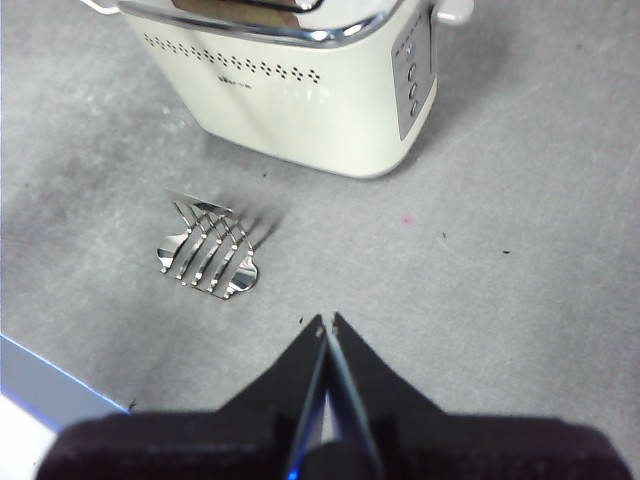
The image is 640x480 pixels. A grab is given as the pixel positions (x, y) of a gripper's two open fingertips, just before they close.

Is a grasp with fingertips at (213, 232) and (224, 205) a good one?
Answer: Yes

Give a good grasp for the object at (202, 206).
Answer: [[189, 220], [205, 198]]

